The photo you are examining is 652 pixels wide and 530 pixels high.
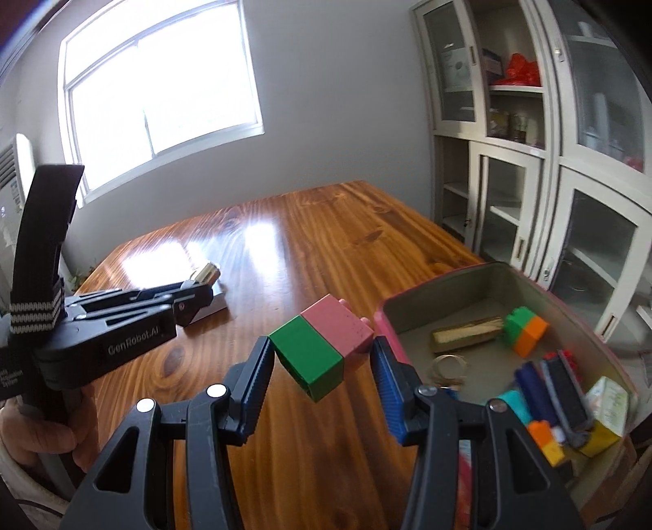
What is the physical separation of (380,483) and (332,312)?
0.139 meters

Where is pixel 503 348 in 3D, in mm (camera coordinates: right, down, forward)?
(191, 72, 204)

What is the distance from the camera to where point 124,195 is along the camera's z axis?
43.31 inches

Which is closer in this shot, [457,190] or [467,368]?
[467,368]

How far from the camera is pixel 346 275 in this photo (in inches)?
14.11

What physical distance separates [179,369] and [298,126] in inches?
49.41

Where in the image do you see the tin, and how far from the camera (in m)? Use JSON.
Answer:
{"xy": [505, 269], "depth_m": 0.231}

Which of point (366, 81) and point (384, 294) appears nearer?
point (384, 294)

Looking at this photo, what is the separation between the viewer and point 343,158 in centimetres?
125.4

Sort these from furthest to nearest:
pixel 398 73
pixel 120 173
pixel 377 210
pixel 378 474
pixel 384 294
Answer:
pixel 120 173, pixel 398 73, pixel 377 210, pixel 384 294, pixel 378 474

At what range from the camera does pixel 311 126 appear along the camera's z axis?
1.138m

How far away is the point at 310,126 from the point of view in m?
1.137

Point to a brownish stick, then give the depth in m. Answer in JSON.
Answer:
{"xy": [467, 334], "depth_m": 0.208}

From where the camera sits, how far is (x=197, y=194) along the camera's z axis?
121.4cm

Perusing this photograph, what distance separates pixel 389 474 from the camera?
13.8 centimetres

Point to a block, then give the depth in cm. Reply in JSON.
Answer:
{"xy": [324, 347], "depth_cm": 10.6}

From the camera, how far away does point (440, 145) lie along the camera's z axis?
1224 millimetres

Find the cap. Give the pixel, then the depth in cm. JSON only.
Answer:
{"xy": [206, 274], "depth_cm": 19.4}

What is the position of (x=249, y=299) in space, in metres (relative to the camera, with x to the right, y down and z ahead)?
(-0.101, 0.029, 0.344)

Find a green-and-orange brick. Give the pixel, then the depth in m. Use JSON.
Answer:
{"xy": [526, 330], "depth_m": 0.178}

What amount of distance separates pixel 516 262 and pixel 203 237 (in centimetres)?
120.7

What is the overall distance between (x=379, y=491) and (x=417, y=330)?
6.56 inches
